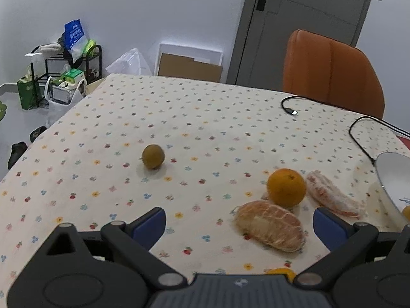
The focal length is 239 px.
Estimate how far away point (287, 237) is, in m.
0.203
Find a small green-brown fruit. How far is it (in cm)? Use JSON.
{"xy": [152, 156], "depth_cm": 24.5}
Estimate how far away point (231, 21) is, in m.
1.431
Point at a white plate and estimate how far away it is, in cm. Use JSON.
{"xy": [395, 169], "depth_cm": 33.5}
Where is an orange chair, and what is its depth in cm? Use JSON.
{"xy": [333, 74], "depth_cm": 69.6}
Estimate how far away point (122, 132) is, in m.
0.292
